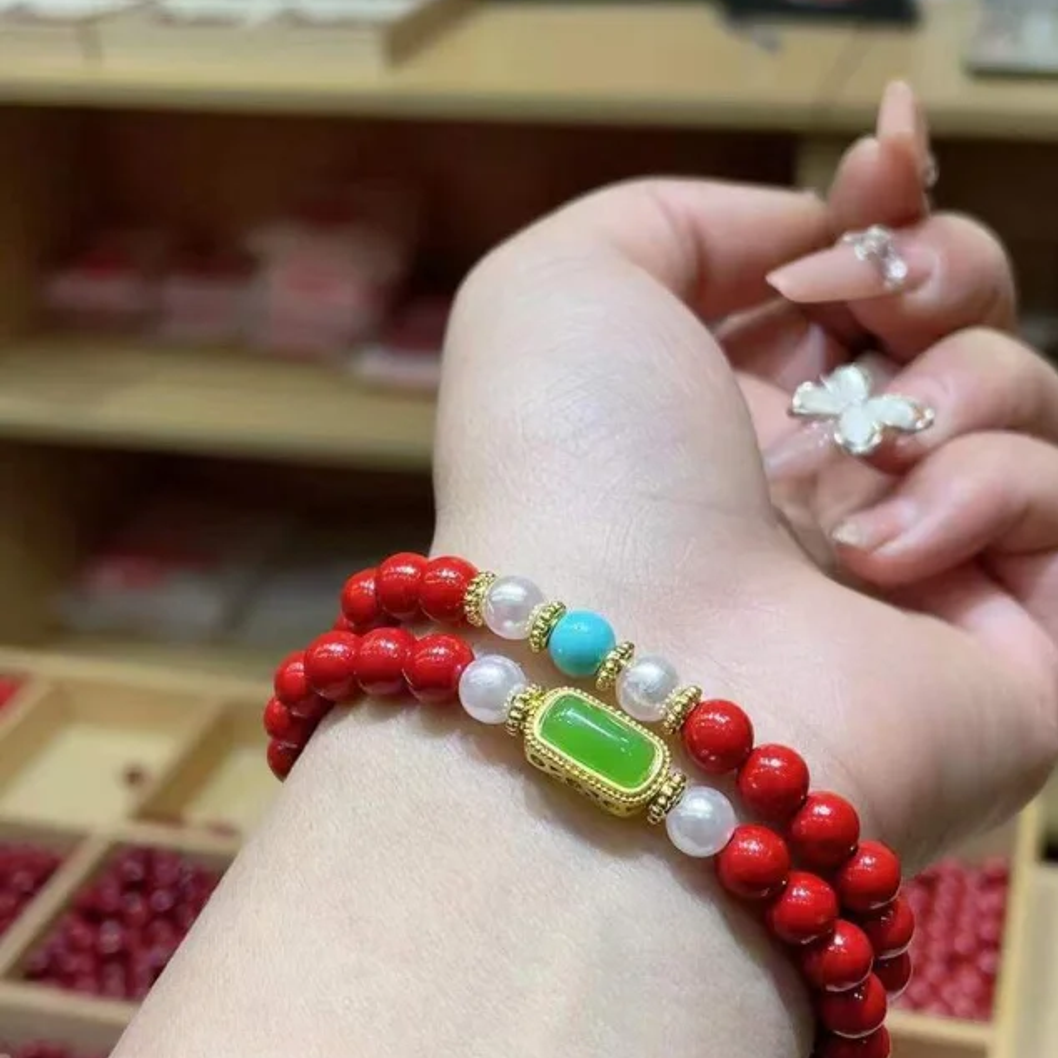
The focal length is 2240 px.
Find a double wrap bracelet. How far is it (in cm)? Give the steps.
Position in the image: (634, 778)
Endpoints: (354, 578), (905, 978)
Span in the image = √((905 − 354)² + (978 − 578)²) = 681 px
Physical span ≈ 7.0 cm
Distance from the camera = focal length × physical span / span in the image = 2240 × 7.0 / 681 = 23.0 cm
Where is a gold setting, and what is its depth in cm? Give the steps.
Position in the image: (586, 775)
Endpoints: (514, 696), (673, 803)
Span in the image = √((673 − 514)² + (803 − 696)²) = 192 px
Physical span ≈ 1.9 cm
Distance from the camera = focal length × physical span / span in the image = 2240 × 1.9 / 192 = 22.2 cm
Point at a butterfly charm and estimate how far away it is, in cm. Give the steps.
Position in the image: (858, 409)
Endpoints: (793, 394), (927, 428)
Span in the image = √((927 − 793)² + (428 − 394)²) = 138 px
Physical span ≈ 1.7 cm
Distance from the camera = focal length × physical span / span in the image = 2240 × 1.7 / 138 = 27.6 cm
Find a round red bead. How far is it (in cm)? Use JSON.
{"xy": [825, 831], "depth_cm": 22.7}
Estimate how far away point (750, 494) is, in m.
0.265
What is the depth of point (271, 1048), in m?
0.210
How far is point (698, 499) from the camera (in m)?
0.256
